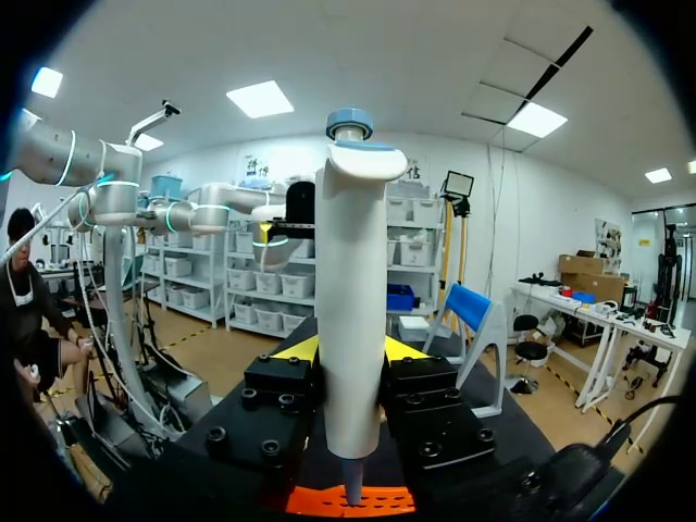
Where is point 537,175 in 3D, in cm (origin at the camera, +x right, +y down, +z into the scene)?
(269.9, -113.9, 239.2)

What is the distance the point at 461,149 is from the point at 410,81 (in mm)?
1313

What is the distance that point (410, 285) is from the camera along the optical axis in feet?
8.644

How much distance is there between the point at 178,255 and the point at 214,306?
128.9 centimetres

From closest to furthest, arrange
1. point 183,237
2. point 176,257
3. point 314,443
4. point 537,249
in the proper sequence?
point 314,443 → point 537,249 → point 183,237 → point 176,257

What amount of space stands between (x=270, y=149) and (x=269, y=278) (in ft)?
6.015

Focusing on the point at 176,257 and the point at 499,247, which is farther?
the point at 176,257

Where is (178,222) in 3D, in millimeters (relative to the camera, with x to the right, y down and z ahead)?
(-660, -119, 684)

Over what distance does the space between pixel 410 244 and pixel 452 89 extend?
5.173ft

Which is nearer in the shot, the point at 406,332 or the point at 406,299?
the point at 406,332

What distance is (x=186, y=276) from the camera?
8.844 feet

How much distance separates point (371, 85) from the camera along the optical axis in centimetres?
174.5

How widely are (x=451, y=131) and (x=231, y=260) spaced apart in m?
3.374

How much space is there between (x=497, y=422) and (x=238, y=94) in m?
2.857

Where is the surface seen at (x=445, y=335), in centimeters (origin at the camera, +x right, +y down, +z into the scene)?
(37.2, 32.8, 82.8)

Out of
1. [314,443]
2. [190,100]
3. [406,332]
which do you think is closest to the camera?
[314,443]

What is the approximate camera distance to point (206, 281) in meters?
2.729

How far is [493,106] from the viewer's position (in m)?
1.656

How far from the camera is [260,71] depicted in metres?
1.458

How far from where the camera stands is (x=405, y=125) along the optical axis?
245.8cm

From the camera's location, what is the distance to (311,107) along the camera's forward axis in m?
2.174

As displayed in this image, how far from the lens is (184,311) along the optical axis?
8.218 feet
